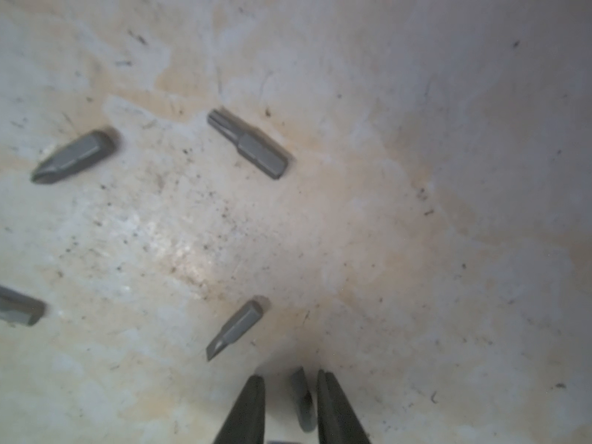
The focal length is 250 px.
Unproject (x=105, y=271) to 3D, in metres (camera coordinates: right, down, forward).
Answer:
(-0.062, 0.015, 0.079)

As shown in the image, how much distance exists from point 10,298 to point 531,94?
0.172 meters

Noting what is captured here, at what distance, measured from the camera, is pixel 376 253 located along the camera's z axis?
0.082 meters

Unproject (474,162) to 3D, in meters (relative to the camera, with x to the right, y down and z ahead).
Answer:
(0.055, -0.017, 0.078)

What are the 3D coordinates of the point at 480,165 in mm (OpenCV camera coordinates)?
(57, -16, 78)

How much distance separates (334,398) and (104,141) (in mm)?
98

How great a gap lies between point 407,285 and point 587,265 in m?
0.063

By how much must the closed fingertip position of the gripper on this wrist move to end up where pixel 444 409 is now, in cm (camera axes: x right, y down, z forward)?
(5.5, 1.4, 0.3)

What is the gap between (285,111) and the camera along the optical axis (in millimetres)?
72

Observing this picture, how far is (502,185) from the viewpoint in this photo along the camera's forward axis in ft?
0.261

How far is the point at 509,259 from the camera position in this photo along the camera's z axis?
3.34 inches

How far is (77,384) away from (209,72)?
0.361ft

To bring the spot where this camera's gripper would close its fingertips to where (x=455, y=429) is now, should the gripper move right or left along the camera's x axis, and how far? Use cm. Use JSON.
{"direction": "right", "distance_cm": 6.1}

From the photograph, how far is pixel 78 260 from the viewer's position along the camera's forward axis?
7.8cm

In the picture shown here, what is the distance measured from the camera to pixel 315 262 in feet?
0.267

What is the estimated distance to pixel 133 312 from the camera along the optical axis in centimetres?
8.2

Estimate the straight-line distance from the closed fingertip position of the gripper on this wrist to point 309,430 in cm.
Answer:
2.0

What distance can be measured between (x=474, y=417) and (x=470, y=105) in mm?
109

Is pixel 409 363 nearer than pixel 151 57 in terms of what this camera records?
No

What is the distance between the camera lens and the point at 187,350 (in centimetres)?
8.5

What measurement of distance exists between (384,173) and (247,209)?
0.043m

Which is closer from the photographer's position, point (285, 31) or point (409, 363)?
point (285, 31)

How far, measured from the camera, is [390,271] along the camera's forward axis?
83mm

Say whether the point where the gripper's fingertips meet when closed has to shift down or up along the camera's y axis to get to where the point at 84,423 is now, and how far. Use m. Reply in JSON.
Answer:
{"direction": "down", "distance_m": 0.017}
